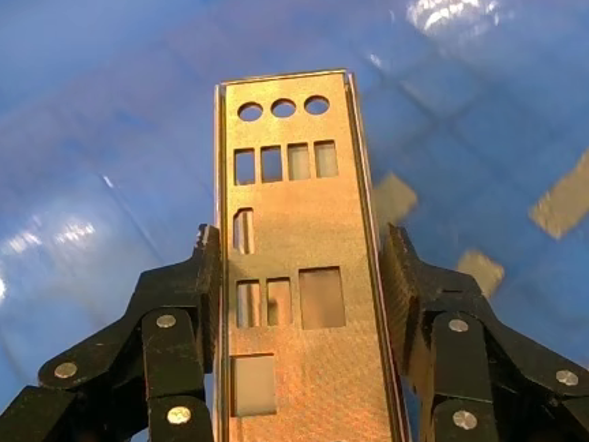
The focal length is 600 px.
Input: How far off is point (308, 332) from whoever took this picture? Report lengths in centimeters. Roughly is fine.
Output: 15 centimeters
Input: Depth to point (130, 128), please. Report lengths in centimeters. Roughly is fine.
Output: 28 centimeters
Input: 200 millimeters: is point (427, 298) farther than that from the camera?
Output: no
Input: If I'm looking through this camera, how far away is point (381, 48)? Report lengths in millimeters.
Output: 295 millimeters
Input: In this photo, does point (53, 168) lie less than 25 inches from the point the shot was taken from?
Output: yes
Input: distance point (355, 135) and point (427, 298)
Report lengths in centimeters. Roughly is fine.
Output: 7 centimeters
